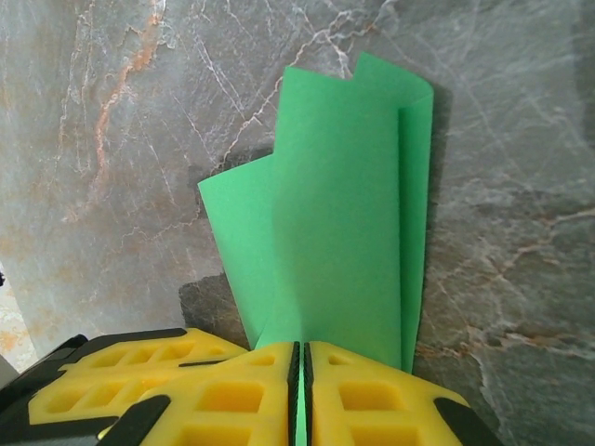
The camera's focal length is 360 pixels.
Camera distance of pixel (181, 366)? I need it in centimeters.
Roughly 10.7 cm from the viewpoint.
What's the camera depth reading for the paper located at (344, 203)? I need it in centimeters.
7.4 cm, roughly.
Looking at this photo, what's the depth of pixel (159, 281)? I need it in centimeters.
It's 15.3 cm away.
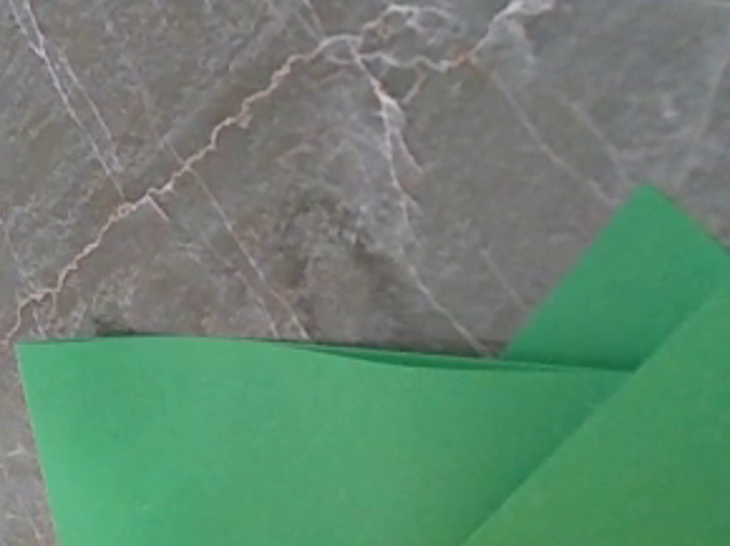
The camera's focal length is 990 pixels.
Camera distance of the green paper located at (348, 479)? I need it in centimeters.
Roughly 8.1 cm from the viewpoint.
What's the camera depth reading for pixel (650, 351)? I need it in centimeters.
6.6 cm, roughly.
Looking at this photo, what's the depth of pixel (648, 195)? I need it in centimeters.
It's 6.5 cm away.
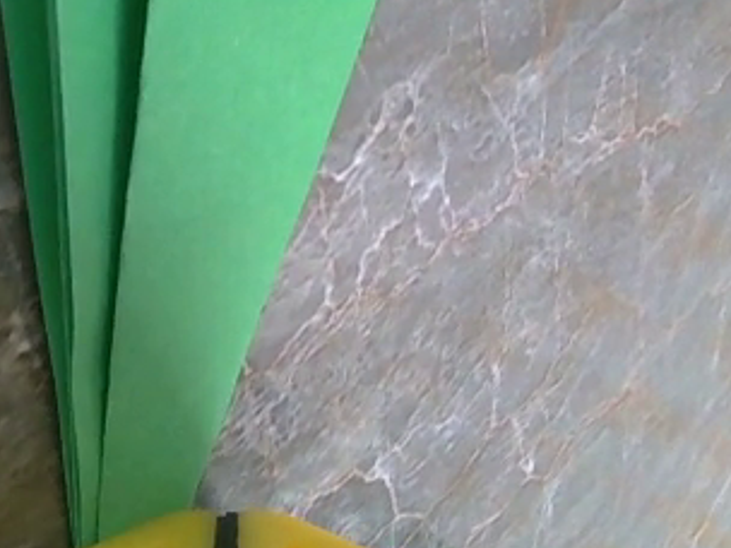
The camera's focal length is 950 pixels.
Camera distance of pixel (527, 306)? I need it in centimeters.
Roughly 14.1 cm from the viewpoint.
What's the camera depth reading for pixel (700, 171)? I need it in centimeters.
18.0 cm, roughly.
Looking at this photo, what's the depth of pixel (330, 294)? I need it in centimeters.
It's 10.0 cm away.
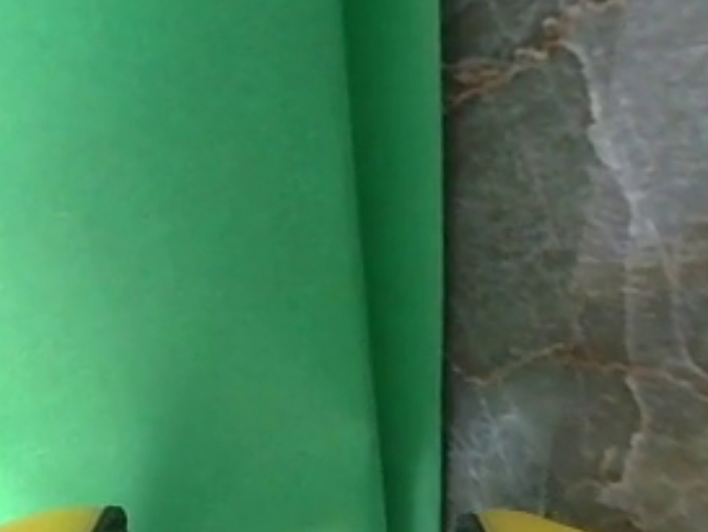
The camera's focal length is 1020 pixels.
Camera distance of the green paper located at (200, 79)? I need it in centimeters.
Roughly 8.7 cm from the viewpoint.
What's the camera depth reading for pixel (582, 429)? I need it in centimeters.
9.1 cm, roughly.
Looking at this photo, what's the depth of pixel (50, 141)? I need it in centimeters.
It's 9.1 cm away.
